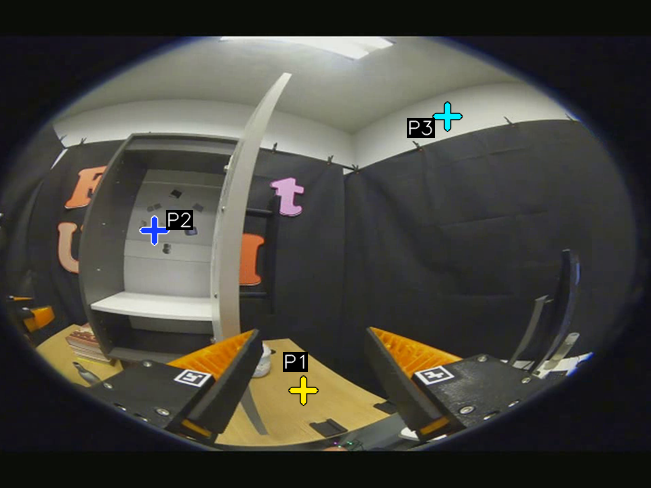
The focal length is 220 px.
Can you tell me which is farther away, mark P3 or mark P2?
mark P3
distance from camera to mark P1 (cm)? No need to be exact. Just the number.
50
